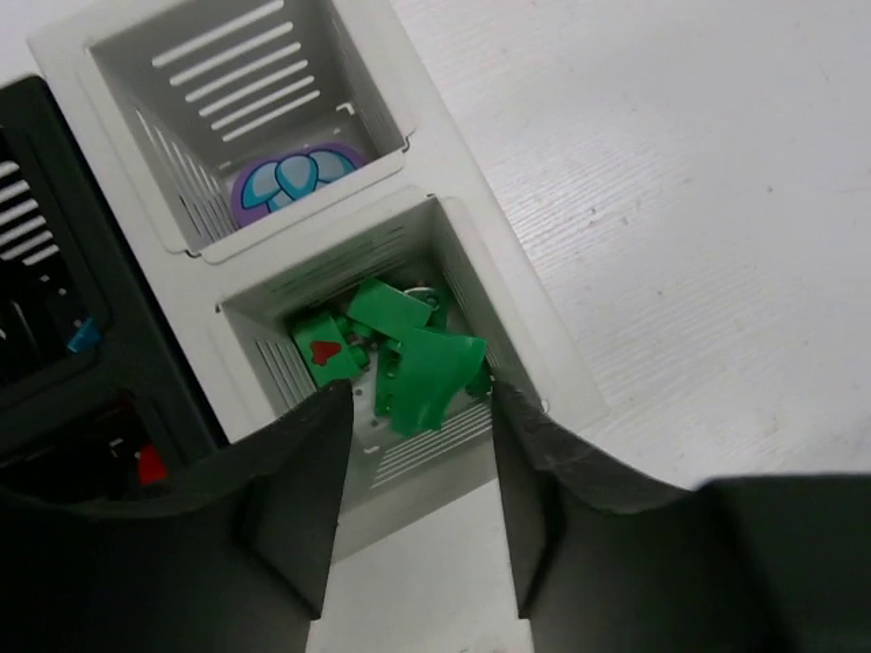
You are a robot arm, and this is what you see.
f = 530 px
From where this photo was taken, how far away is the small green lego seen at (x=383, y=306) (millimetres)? 221 millimetres
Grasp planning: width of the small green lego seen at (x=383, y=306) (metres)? 0.019 metres
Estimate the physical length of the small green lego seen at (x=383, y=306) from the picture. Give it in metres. 0.030 metres
